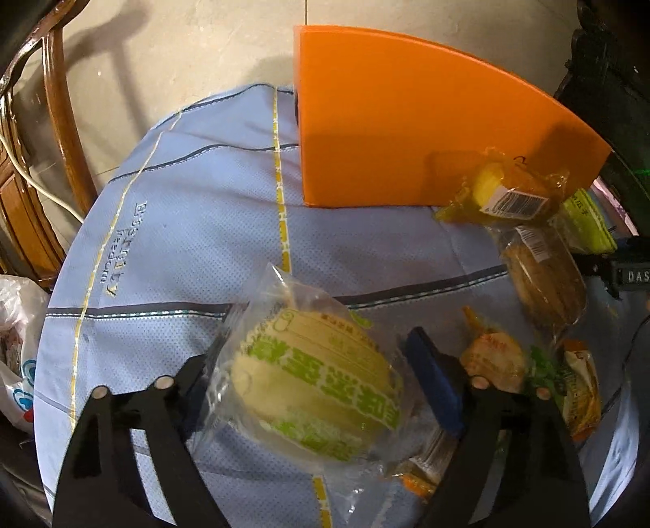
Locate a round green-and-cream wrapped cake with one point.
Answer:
(321, 381)

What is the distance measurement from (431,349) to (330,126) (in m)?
0.114

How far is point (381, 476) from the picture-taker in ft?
0.265

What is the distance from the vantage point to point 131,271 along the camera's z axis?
0.137 meters

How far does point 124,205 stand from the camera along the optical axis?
174 mm

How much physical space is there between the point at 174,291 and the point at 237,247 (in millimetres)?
48

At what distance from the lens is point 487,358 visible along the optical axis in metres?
0.086

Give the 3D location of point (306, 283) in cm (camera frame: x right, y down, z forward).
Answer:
(-0.8, 0.8, 13.5)

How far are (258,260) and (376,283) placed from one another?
0.226 feet

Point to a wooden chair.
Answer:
[65,128]

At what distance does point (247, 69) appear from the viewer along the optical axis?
10.59 inches

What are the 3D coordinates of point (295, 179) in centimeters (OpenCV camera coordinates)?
(-2.0, -6.9, 18.5)

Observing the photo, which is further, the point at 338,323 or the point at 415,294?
the point at 415,294

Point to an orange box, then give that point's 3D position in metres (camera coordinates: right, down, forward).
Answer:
[406, 134], at (0.046, -0.074, 0.118)

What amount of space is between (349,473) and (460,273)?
0.129 meters

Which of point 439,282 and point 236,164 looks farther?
point 236,164

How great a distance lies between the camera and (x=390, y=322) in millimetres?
124

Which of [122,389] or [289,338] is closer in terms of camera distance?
[289,338]

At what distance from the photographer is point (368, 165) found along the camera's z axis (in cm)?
13.6

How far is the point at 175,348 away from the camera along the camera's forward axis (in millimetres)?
113

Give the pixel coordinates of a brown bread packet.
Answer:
(544, 281)

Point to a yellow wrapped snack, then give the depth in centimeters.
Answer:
(504, 190), 11.1 centimeters
